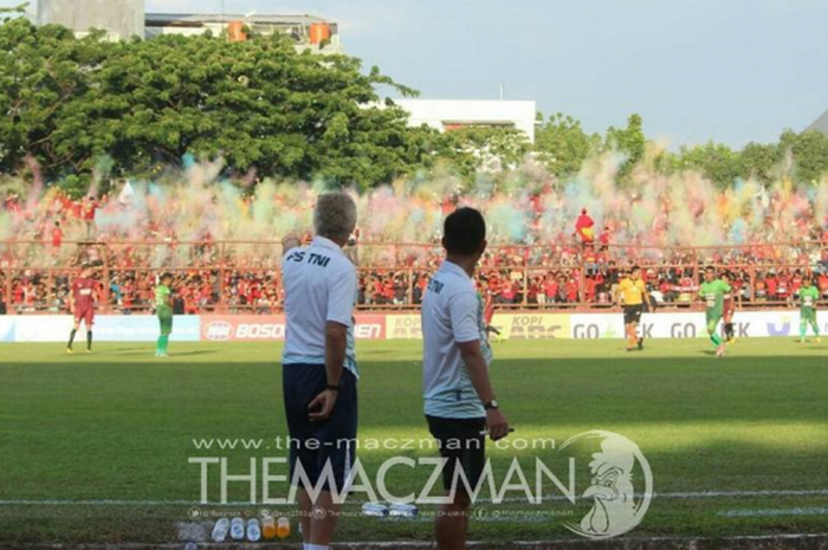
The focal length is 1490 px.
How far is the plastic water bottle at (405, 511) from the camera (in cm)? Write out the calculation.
Endpoints: (388, 510), (418, 511)
Physical size ~ 19.8 cm
Apparent size = sqrt((418 - 388)**2 + (511 - 510)**2) = 30 px
Depth = focal length * physical size / apparent size = 1490 * 19.8 / 30 = 983.4 cm
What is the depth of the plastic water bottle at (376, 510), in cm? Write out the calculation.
Endpoints: (361, 508), (388, 510)
Physical size ~ 17.9 cm
Apparent size = sqrt((388 - 361)**2 + (510 - 508)**2) = 27 px
Depth = focal length * physical size / apparent size = 1490 * 17.9 / 27 = 987.8 cm
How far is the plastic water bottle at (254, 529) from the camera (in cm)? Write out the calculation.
Endpoints: (253, 517), (253, 541)
Physical size ~ 14.5 cm
Apparent size = 541 - 517 = 24 px
Depth = focal length * physical size / apparent size = 1490 * 14.5 / 24 = 900.2 cm
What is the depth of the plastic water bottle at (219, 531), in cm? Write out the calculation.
Endpoints: (223, 517), (217, 542)
Physical size ~ 15.0 cm
Apparent size = sqrt((223 - 217)**2 + (542 - 517)**2) = 26 px
Depth = focal length * physical size / apparent size = 1490 * 15.0 / 26 = 859.6 cm
